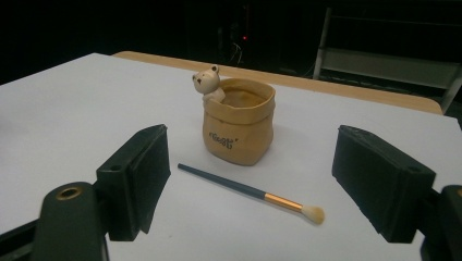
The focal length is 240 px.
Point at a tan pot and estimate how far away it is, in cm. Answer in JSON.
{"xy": [236, 131], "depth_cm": 24.0}
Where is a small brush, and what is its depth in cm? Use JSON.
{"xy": [251, 191], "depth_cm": 23.2}
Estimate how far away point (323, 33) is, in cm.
146.8
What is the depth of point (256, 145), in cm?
25.3
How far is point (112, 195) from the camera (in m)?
0.070
